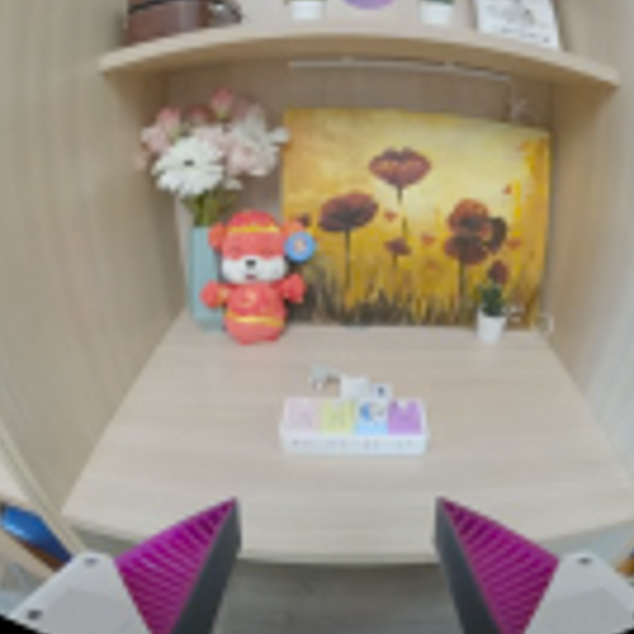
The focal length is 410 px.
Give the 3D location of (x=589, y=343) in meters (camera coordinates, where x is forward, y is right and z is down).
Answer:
(0.568, 0.441, 0.035)

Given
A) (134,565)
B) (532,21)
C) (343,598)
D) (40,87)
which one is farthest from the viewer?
(343,598)

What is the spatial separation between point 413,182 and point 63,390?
643 millimetres

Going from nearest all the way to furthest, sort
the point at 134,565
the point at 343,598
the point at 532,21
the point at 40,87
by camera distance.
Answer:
the point at 134,565
the point at 40,87
the point at 532,21
the point at 343,598

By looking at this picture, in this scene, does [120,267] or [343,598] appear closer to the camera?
[120,267]

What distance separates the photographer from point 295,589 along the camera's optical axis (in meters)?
1.019

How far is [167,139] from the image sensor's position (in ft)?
2.037

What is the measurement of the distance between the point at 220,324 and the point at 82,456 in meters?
0.377

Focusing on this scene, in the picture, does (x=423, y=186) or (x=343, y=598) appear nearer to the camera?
(x=423, y=186)

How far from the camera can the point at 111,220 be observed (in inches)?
22.52

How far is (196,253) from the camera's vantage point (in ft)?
2.343

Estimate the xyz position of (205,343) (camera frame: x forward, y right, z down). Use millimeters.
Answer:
(758, -209, 47)

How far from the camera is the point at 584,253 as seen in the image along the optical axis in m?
0.579

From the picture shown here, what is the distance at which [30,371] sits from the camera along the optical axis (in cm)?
39.1

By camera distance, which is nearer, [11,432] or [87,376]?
[11,432]

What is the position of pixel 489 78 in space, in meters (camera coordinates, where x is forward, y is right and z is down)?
(0.623, 0.312, -0.449)

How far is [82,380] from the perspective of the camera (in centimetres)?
50.4

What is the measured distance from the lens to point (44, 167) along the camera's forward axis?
0.395 metres

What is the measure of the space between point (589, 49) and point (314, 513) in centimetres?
80.1

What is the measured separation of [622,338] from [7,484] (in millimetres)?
919

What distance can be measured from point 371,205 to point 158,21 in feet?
1.575

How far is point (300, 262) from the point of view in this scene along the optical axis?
0.760m

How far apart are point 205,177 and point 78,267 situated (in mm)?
244
